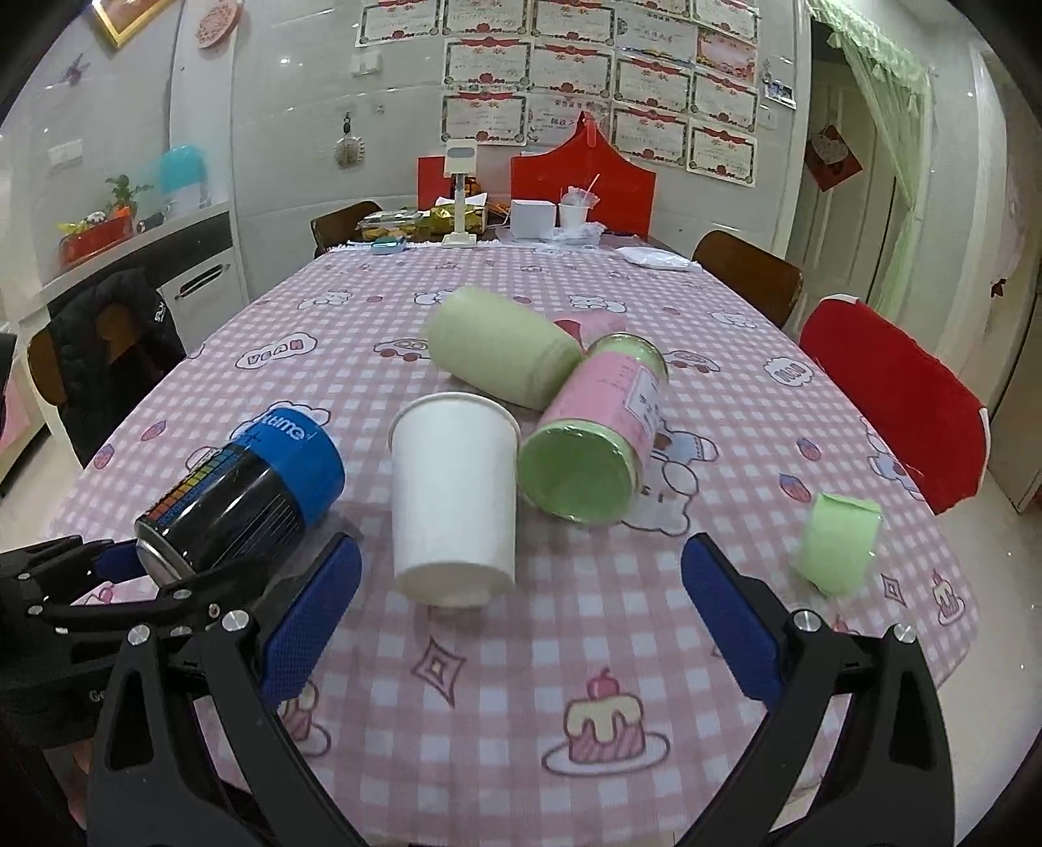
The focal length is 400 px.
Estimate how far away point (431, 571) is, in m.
0.151
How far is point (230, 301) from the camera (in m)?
1.205
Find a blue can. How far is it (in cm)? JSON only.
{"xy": [254, 498], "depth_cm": 14.7}
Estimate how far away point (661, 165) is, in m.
1.087
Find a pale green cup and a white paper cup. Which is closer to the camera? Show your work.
Pale green cup: pixel (482, 336), depth ≈ 28.9 cm
White paper cup: pixel (454, 442), depth ≈ 18.5 cm
Depths: 18.5 < 28.9
Closer: white paper cup
